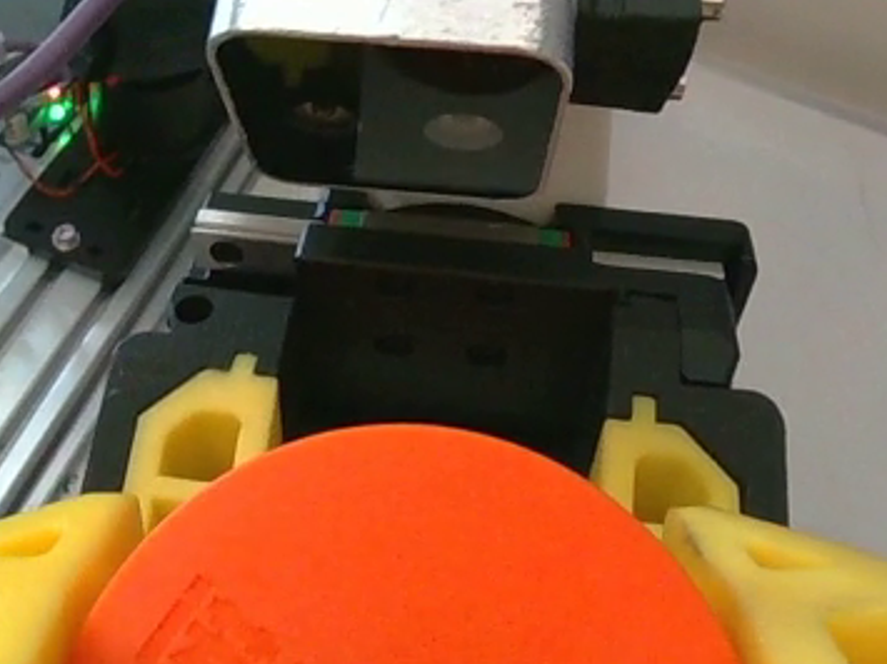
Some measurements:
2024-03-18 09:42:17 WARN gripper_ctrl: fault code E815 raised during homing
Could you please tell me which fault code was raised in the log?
The fault code raised was E815.

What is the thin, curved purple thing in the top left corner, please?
It looks like a purple cable or tube.

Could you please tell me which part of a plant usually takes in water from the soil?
The roots usually take in water from the soil.

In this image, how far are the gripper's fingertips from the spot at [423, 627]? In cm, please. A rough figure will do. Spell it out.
Three centimetres.

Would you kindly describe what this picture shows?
It shows a close view of a robotic gripper with yellow fingers around a bright orange round object, with black mounting parts, a silver-framed housing, metal rails and some wiring behind.

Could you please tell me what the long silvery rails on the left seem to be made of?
They seem to be made of metal, probably aluminium.

